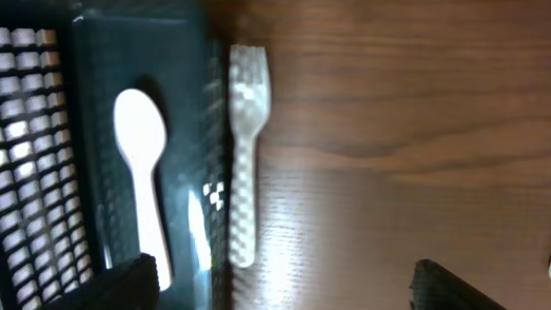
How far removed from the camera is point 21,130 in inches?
7.72

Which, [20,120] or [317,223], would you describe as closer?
[20,120]

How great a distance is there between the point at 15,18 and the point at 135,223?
5.97 inches

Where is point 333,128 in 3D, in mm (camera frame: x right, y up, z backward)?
(38, 17, -222)

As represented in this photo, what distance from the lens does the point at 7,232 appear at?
0.638 ft

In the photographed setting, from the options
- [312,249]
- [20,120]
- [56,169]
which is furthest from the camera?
[312,249]

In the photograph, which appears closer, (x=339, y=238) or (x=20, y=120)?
(x=20, y=120)

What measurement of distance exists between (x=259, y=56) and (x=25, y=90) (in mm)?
136

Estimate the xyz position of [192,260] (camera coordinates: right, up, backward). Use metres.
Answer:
(-0.066, -0.084, -0.272)

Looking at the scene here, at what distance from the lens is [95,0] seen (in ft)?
0.665

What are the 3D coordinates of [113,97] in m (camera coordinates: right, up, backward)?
(-0.111, 0.039, -0.237)

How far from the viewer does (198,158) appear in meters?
0.242

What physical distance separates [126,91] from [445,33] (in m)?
0.201

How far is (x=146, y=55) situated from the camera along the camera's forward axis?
224mm

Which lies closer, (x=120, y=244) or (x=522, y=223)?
(x=522, y=223)

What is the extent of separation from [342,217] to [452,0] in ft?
0.494

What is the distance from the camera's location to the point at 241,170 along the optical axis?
23.0 centimetres

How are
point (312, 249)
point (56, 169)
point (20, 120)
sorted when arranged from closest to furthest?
1. point (20, 120)
2. point (56, 169)
3. point (312, 249)

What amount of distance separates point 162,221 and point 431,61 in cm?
21.8

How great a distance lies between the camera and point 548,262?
0.754 feet

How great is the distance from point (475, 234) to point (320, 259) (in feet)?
0.360

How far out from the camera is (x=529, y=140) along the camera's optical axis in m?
0.207

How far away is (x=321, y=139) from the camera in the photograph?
0.742ft
